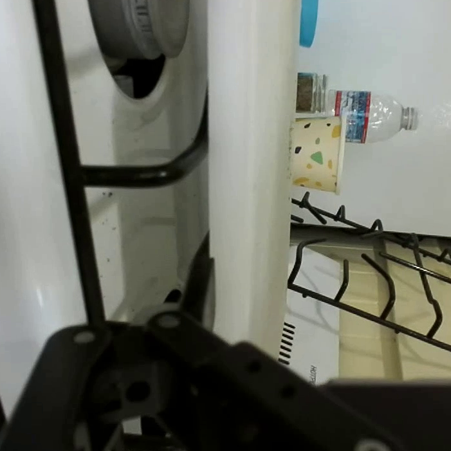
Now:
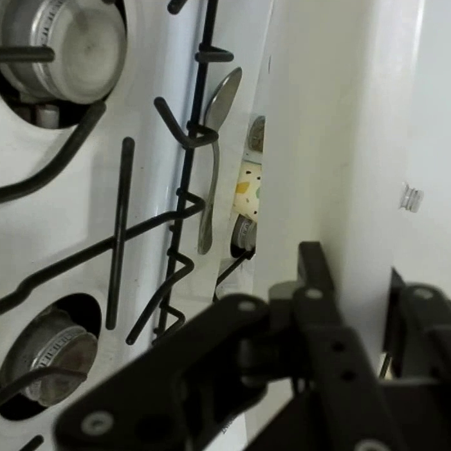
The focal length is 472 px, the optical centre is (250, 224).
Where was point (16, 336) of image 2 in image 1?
hidden
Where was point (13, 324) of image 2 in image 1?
hidden
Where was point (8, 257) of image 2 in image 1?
[128, 260]
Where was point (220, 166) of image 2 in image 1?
hidden
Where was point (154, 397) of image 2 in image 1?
on the gripper
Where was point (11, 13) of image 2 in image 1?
out of view
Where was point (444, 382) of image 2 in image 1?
on the gripper
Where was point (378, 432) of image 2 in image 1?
on the gripper
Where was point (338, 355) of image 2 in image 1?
on the gripper
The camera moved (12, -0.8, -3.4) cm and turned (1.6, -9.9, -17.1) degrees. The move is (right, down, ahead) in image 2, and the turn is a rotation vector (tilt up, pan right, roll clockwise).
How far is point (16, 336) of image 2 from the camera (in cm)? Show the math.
Match in image 1: hidden, so can't triangulate
Depth ~ 31.0 cm
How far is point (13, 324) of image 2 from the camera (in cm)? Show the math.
Match in image 1: hidden, so can't triangulate
Depth ~ 30.3 cm
